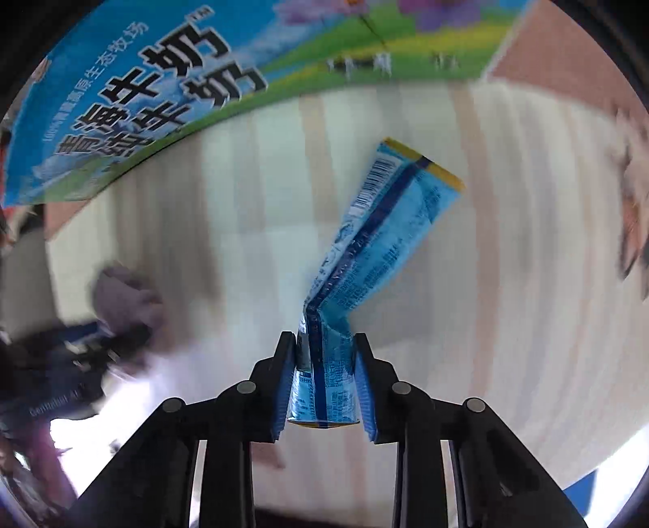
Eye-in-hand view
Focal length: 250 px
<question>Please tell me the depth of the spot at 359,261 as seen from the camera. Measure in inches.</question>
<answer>The spot at 359,261 sits about 4.2 inches away.</answer>
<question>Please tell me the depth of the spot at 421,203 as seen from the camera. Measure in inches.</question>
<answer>The spot at 421,203 sits about 3.9 inches away.</answer>
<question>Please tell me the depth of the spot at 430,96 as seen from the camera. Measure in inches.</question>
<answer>The spot at 430,96 sits about 3.8 inches away.</answer>
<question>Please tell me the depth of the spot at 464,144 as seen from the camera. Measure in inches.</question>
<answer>The spot at 464,144 sits about 3.9 inches away.</answer>
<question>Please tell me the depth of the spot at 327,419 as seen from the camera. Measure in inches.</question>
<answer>The spot at 327,419 sits about 4.4 inches away.</answer>
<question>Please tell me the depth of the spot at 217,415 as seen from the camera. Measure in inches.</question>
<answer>The spot at 217,415 sits about 2.5 inches away.</answer>
